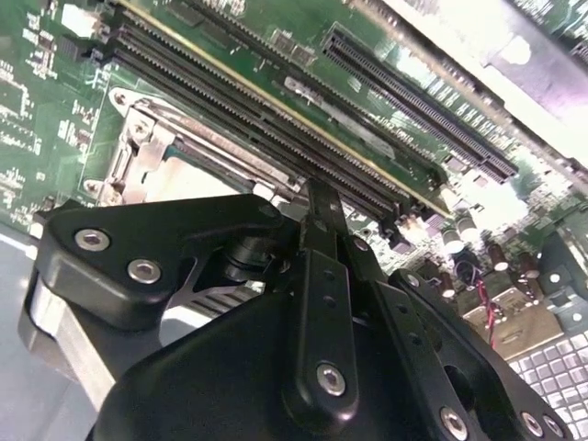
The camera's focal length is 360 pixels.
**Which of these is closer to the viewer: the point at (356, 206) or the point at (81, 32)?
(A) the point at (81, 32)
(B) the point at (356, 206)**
(A)

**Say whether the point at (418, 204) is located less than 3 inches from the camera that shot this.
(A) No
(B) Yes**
(A)

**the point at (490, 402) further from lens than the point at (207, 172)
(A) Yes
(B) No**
(B)

